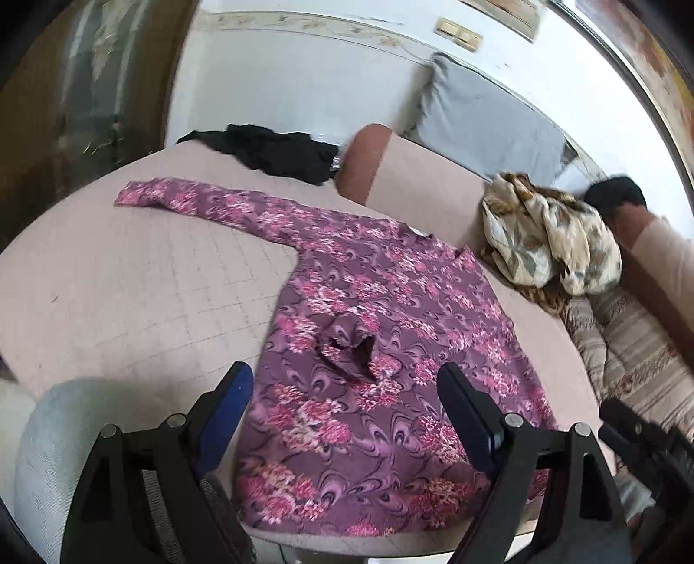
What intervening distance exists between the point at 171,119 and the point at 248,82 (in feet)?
1.118

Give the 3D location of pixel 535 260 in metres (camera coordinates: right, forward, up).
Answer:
(0.500, 0.565, 0.077)

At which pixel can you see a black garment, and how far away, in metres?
[278, 152], 0.579 metres

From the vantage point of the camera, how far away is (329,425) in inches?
8.29

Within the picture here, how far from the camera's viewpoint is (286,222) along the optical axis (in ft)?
1.387

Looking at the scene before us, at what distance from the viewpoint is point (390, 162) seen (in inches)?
25.65

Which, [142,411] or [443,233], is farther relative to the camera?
[443,233]

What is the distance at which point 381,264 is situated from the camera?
1.470 feet

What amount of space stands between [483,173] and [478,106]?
0.747 ft

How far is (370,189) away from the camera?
66.4 centimetres

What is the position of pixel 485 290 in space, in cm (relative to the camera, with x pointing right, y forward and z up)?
(28.2, 48.4, -0.1)

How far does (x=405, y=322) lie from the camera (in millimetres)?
358

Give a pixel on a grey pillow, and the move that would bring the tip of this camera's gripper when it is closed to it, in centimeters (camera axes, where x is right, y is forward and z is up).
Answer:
(486, 117), offset (45.0, 49.6, 58.0)

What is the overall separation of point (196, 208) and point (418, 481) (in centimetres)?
47.4

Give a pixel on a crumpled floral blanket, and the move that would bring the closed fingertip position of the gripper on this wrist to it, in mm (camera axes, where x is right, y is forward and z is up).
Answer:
(551, 243), offset (540, 404, 156)

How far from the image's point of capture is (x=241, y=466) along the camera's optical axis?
6.27 inches

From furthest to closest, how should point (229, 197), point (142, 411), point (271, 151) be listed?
point (271, 151), point (229, 197), point (142, 411)

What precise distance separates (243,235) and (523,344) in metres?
0.547

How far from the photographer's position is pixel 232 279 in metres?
0.305

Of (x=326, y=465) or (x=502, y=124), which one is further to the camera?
(x=502, y=124)

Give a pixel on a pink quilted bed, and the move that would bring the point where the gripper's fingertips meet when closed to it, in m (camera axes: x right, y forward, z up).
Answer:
(130,278), offset (-0.254, 0.112, 0.049)

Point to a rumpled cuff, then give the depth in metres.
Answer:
(347, 347), 0.261 metres
